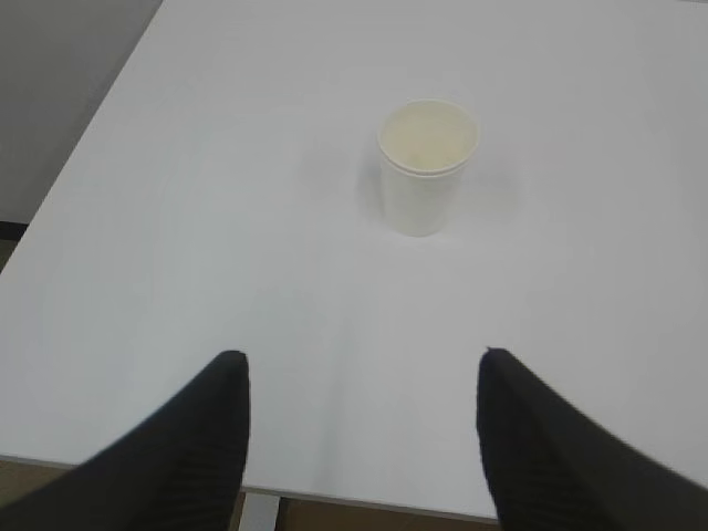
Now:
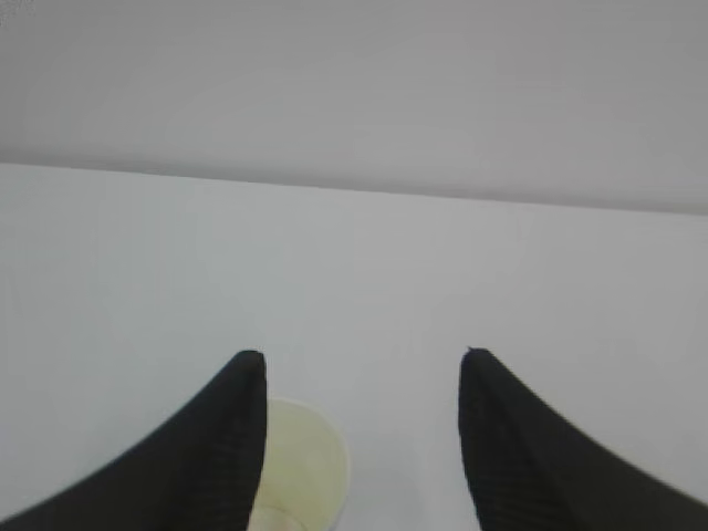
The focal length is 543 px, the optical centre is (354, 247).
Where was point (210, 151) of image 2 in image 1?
out of view
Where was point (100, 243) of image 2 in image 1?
[297, 21]
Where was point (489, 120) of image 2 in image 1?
out of view
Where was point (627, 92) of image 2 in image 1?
out of view
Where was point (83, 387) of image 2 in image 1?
[304, 111]
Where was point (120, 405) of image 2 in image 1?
[327, 122]
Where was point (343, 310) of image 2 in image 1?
[476, 75]
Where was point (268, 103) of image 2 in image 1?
out of view
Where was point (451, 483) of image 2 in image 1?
[542, 182]
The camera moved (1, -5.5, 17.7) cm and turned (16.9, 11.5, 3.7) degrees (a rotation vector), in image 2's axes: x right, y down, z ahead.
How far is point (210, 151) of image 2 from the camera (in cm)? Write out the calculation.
In image 1: out of view, so can't triangulate
Depth by eye ≈ 55.2 cm
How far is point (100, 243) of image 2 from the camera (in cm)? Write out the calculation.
In image 1: (297, 21)
Lens distortion: small
Corrected for the turn = (297, 21) rotated by (-16.9, -11.5, -3.7) degrees = (182, 195)
Disparity in x = 182 − 100 = 82 px
Pixels from centre = 182 − 354 = -172 px
Depth = (focal length × move right − pixels from centre × move ahead) / disparity = (543 × 1 − (-172) × 17.7) / 82 = (543 − (-3044.4)) / 82 = 3587.4 / 82 = 43.7 cm
